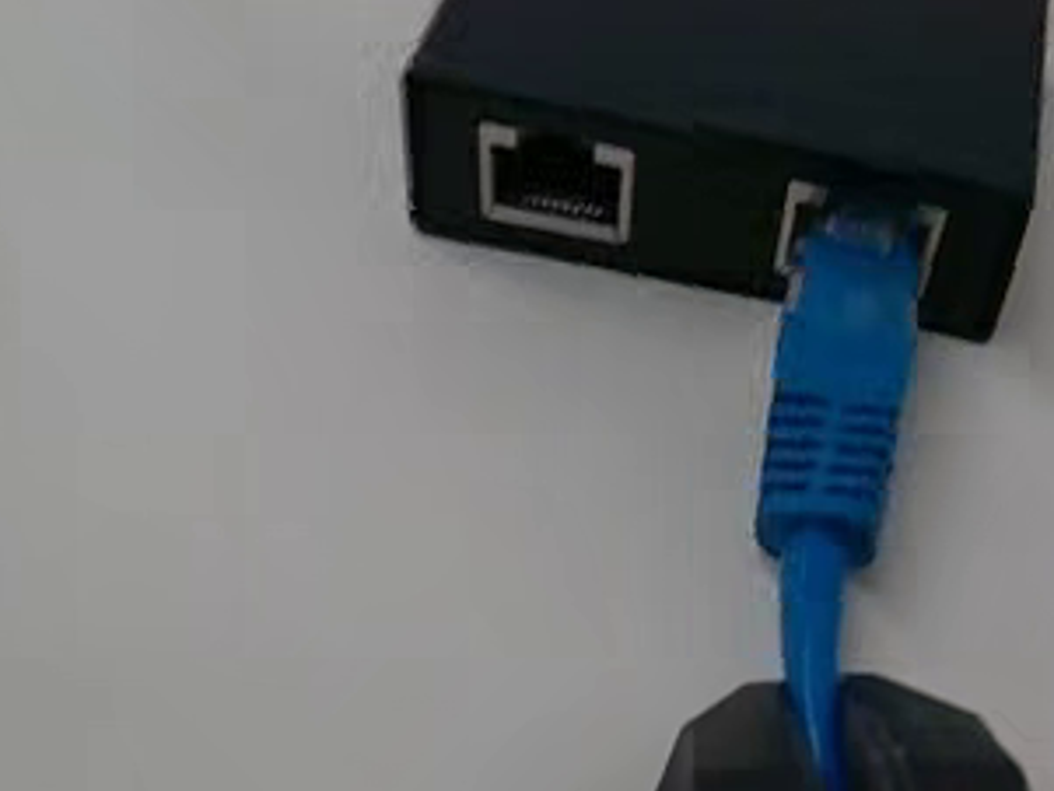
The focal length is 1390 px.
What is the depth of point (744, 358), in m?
0.133
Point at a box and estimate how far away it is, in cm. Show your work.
Location: (747, 57)
Endpoints: (434, 12), (1039, 129)
Span in pixels = sqrt((1039 - 434)^2 + (129 - 12)^2) = 616 px
Real span: about 5.7 cm
Distance = focal length * real span / span in pixels = 1390 * 5.7 / 616 = 12.9 cm
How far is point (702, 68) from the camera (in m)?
0.126
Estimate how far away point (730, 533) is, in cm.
12.0
